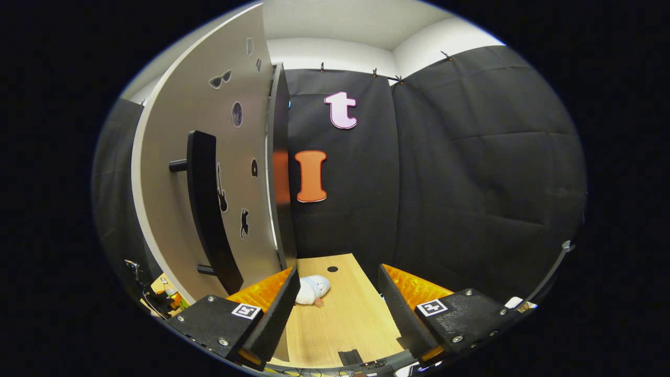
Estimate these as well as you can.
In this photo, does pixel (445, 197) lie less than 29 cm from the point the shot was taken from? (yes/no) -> no
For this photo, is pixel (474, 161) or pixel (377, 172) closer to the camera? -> pixel (474, 161)
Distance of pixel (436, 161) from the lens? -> roughly 61.2 cm
